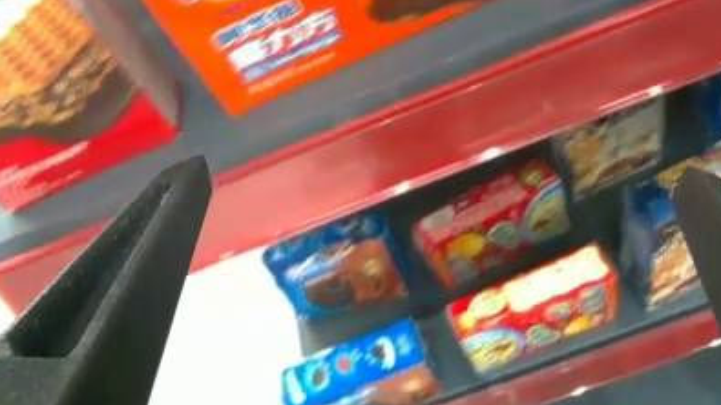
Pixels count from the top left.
Looking through the camera, the spot at pixel (218, 146) is about 28 cm away.
Of the spot at pixel (457, 290) and the spot at pixel (35, 327), the shallower in depth is the spot at pixel (35, 327).
Of the spot at pixel (48, 99) and the spot at pixel (451, 358), the more distant from the viewpoint is the spot at pixel (451, 358).
The actual distance between the spot at pixel (643, 61) and the spot at pixel (378, 79) is close to 12 cm.
The spot at pixel (643, 61) sits 25 cm from the camera.
Along the camera's viewing axis, the spot at pixel (378, 79) is 27 cm out.
Measured in 3D, the distance from the spot at pixel (457, 290) to the spot at pixel (48, 99) is 48 cm.
